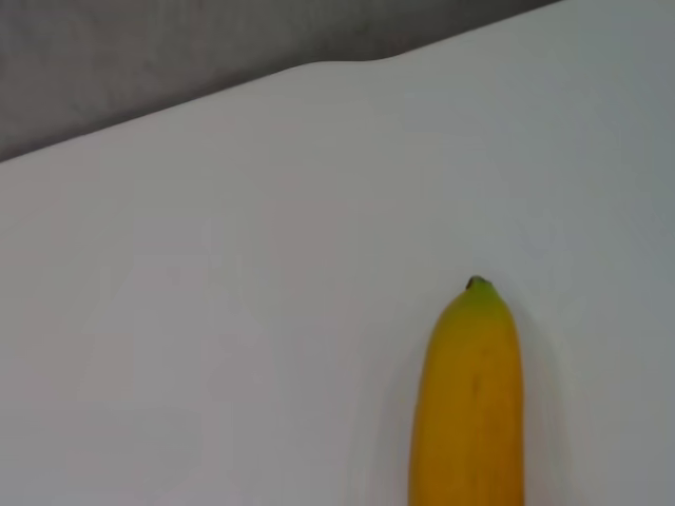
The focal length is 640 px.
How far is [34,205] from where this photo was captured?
38.6cm

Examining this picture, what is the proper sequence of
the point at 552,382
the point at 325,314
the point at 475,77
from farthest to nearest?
the point at 475,77
the point at 325,314
the point at 552,382

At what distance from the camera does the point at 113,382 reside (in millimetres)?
310

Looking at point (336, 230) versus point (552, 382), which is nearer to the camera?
point (552, 382)

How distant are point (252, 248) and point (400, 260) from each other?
0.079m

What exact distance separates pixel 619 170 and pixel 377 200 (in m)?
0.120

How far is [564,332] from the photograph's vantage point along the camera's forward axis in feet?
0.927

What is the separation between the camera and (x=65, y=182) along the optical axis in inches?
15.46

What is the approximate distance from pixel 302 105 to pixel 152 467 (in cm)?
22.2

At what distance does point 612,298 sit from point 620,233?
34mm

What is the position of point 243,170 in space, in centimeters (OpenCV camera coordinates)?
(-5.0, -5.0, 37.1)

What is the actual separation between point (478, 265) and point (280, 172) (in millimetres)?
125

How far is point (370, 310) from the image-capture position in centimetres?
30.5

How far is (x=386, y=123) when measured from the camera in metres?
0.369

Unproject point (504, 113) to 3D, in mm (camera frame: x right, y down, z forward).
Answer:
(96, -79, 356)

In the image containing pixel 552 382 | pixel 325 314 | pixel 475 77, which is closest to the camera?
pixel 552 382

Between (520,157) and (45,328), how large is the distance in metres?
0.262

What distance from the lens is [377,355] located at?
0.293m

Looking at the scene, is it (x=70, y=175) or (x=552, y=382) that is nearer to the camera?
(x=552, y=382)

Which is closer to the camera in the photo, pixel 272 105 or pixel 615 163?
pixel 615 163

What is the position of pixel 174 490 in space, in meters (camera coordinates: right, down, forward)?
(-0.066, 0.100, 0.275)

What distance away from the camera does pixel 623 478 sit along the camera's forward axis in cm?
25.0

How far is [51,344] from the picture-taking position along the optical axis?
12.95 inches
